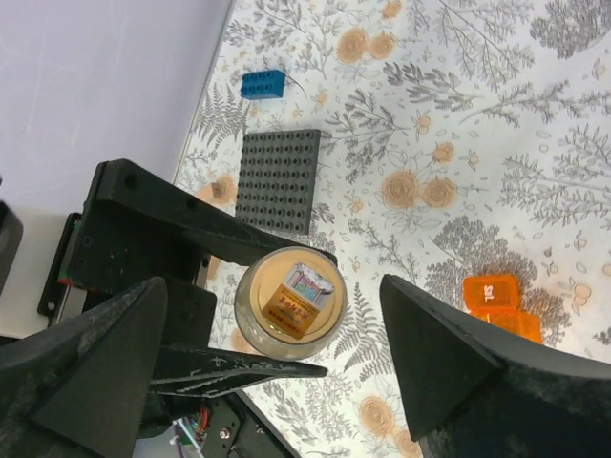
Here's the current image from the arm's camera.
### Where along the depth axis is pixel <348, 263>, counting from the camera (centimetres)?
Around 46.8 cm.

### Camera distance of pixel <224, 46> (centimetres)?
Around 62.8 cm.

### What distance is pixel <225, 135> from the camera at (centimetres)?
Around 61.4 cm.

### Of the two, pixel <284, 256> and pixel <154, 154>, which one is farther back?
Pixel <154, 154>.

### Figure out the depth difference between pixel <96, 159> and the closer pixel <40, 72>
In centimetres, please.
Around 10.9 cm.

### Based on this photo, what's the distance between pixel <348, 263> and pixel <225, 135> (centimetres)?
Around 28.6 cm.

